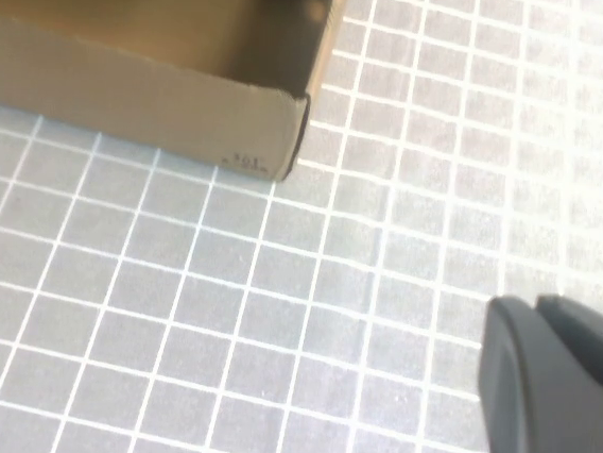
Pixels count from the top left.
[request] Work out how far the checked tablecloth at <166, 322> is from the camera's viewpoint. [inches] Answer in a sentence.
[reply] The checked tablecloth at <166, 322> lies at roughly 18.0 inches from the camera.
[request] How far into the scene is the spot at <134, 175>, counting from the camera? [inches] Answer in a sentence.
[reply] Measured from the camera, the spot at <134, 175> is 19.5 inches away.
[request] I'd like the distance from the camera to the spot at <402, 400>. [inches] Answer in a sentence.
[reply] From the look of it, the spot at <402, 400> is 18.1 inches from the camera.
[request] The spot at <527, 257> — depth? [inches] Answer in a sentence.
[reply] The distance between the camera and the spot at <527, 257> comes out to 20.4 inches.
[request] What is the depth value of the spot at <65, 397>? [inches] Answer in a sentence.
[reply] The distance between the lens and the spot at <65, 397> is 16.8 inches.
